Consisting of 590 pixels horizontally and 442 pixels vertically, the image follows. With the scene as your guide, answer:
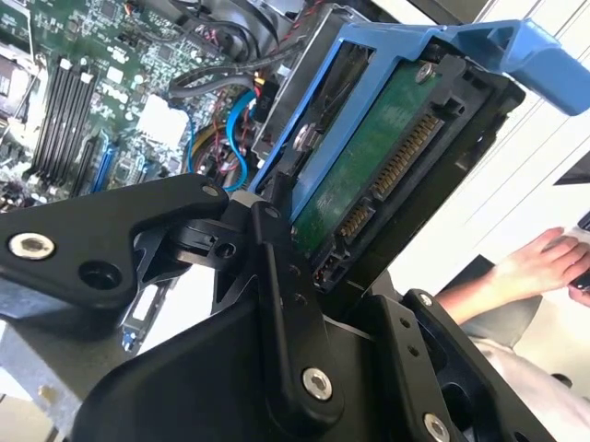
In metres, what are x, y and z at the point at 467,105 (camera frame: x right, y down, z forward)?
(0.041, -0.027, 0.086)

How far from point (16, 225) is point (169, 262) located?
0.042 meters

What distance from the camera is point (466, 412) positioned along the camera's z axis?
0.094 meters

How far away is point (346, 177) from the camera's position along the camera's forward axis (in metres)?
0.114

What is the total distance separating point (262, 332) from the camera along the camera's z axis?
0.076 meters

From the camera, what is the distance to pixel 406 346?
8.8 cm

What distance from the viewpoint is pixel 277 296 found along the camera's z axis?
0.262 ft

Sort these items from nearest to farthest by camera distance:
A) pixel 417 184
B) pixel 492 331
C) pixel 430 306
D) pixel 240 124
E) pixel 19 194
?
pixel 417 184 < pixel 430 306 < pixel 240 124 < pixel 19 194 < pixel 492 331

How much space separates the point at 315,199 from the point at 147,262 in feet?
0.191

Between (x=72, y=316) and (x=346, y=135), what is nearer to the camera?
(x=72, y=316)

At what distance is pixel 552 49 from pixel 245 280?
0.086m

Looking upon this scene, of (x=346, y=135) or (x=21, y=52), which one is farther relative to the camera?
(x=21, y=52)

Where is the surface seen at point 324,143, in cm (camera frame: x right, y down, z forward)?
(1.2, -2.8, 13.4)

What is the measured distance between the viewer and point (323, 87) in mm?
162

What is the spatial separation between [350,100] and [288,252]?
2.47 inches

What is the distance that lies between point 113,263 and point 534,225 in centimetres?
62.9

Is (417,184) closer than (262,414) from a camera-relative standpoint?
No

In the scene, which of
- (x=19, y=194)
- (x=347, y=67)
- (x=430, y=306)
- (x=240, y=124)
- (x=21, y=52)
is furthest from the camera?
(x=19, y=194)

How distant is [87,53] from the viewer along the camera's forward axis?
1.185 ft

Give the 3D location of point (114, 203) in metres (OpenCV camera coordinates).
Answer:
(-0.042, -0.004, 0.085)

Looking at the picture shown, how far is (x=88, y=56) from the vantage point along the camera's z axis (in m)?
0.362

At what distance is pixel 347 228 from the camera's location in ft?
0.356

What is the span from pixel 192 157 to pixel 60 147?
17.8cm
